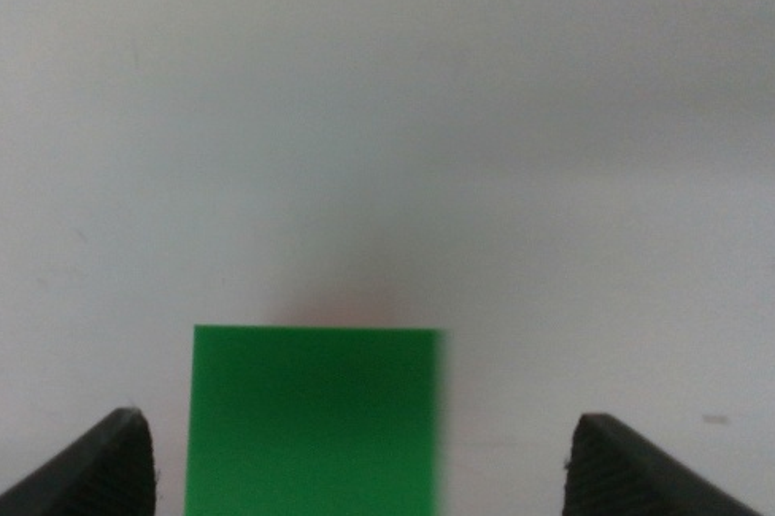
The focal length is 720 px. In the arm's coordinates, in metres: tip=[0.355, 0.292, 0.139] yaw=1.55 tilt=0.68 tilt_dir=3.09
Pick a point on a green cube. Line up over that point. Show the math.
Green cube: at (313, 438)
Going straight down, the gripper lands at: (346, 476)
Offset right in the image ≈ -0.006 m
Offset up in the image ≈ 0.007 m
Image right, in the arm's axes = (cos(yaw), sin(yaw)) = (cos(1.55), sin(1.55)) = (0.021, 1.000)
Image up, in the arm's axes = (-sin(yaw), cos(yaw)) = (-1.000, 0.021)
Move = offset right × image right + offset up × image up = -0.006 × (0.021, 1.000) + 0.007 × (-1.000, 0.021) = (-0.007, -0.006) m
Target = tip + move = (0.355, 0.292) + (-0.007, -0.006) = (0.348, 0.286) m
Length of the move = √((-0.007)² + (-0.006)²) = 0.009 m
Lined up to begin with (within 0.02 m)? 0.009 < 0.02, so yes
